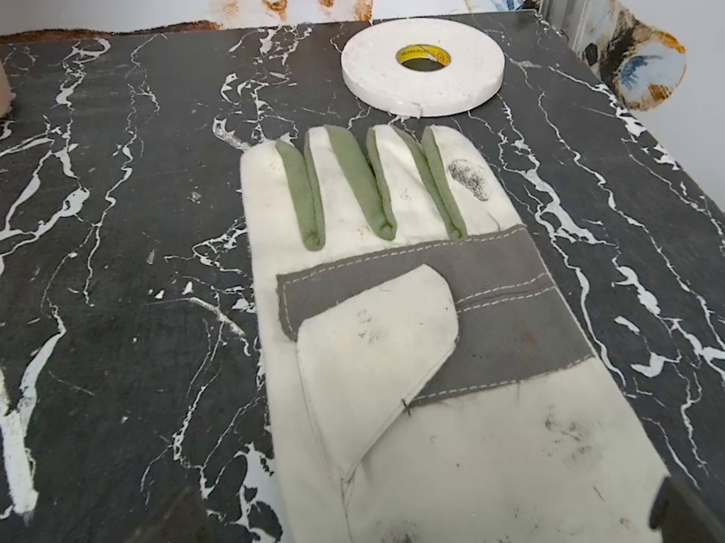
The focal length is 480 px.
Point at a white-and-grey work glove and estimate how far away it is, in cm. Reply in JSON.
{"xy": [473, 470], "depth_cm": 17.0}
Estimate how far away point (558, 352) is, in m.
0.202
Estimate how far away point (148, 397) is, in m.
0.187
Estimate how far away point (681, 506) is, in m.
0.087
